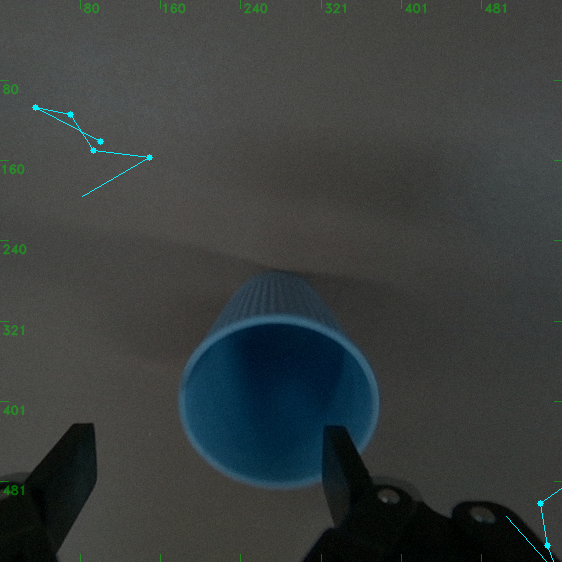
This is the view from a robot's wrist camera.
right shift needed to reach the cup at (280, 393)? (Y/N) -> Y.
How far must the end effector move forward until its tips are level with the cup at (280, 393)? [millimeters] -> 101 mm.
